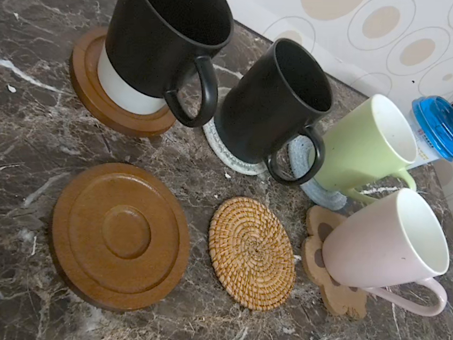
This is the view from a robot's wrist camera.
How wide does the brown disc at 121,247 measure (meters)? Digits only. 0.107
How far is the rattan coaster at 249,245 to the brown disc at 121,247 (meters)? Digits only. 0.132
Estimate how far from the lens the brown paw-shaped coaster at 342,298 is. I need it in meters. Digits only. 0.400
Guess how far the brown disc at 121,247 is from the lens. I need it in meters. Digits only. 0.274
